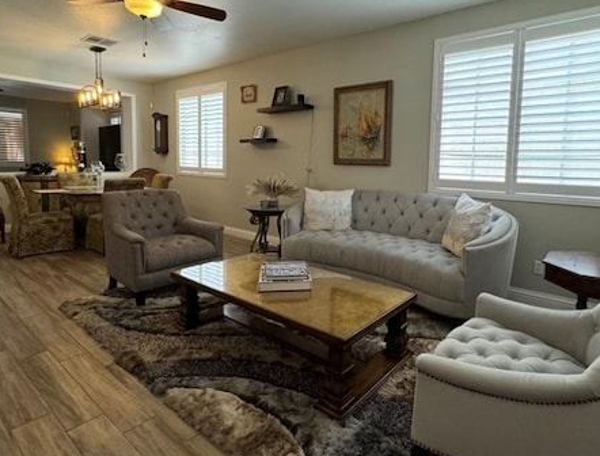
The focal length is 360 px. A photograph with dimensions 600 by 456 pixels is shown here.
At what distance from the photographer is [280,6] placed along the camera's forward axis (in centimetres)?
325

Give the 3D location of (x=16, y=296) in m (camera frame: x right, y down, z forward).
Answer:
(-2.35, 0.55, 3.46)

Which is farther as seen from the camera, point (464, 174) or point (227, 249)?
point (227, 249)

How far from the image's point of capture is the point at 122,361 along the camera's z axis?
2358 mm

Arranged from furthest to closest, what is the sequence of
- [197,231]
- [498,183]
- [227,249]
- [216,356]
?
[227,249]
[197,231]
[498,183]
[216,356]

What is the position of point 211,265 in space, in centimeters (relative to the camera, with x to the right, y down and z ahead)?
(-62, 25, 277)

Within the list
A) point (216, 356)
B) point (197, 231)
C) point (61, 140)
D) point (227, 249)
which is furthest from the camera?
point (61, 140)

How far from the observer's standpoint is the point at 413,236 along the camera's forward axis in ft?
11.1

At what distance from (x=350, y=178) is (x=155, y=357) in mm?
2719

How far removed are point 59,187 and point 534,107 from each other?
6.04 metres

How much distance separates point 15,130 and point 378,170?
28.2 feet

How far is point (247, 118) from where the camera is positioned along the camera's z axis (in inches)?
211

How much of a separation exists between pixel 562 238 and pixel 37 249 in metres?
5.62

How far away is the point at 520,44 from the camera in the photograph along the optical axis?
108 inches

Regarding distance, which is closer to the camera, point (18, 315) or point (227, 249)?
point (18, 315)

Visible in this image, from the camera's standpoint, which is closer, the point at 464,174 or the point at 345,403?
the point at 345,403

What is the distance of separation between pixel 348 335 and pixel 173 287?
225 centimetres

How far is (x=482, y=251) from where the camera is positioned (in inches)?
95.1

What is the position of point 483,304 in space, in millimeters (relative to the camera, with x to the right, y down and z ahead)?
(913, 371, 1734)

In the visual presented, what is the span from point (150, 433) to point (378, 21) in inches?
147

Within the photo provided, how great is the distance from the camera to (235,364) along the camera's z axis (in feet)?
7.38

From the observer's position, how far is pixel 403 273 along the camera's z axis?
9.19ft

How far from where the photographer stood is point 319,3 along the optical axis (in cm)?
314
